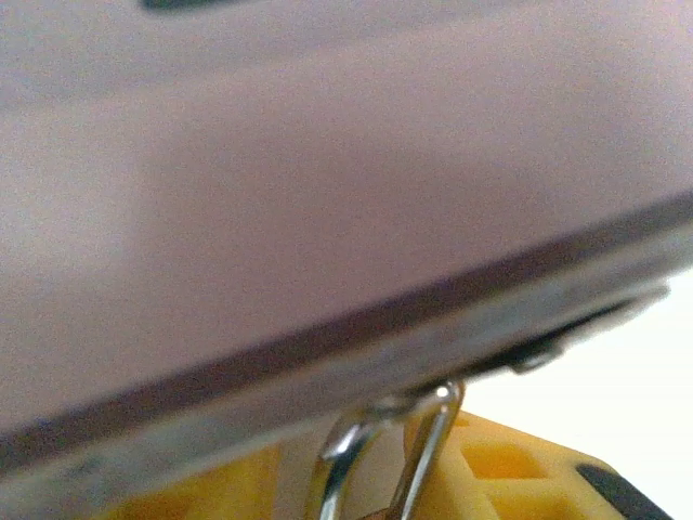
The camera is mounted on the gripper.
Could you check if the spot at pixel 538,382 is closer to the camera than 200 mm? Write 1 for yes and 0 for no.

1

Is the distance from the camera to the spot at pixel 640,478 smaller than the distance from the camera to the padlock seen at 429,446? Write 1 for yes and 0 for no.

0

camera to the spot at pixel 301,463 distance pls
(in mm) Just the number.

96

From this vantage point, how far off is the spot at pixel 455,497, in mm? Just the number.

60

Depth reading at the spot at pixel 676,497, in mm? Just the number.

107

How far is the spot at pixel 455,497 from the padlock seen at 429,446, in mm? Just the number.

10

